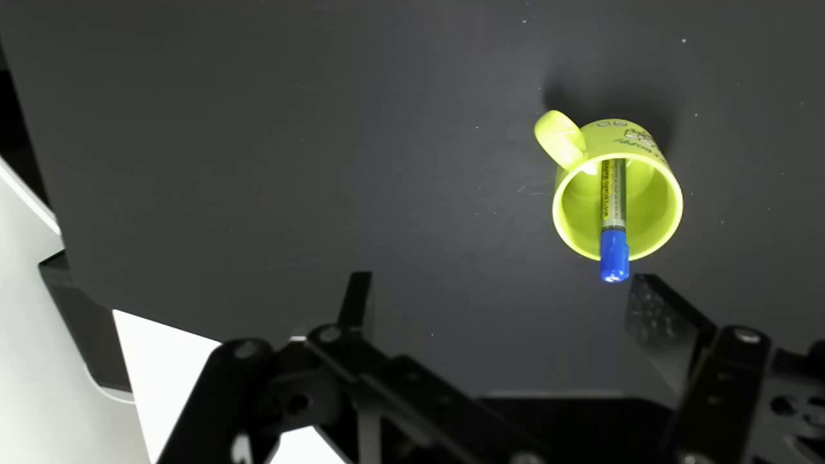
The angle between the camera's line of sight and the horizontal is 57°.
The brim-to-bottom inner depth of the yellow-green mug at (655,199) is 9 cm.
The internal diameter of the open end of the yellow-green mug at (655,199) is 8 cm.
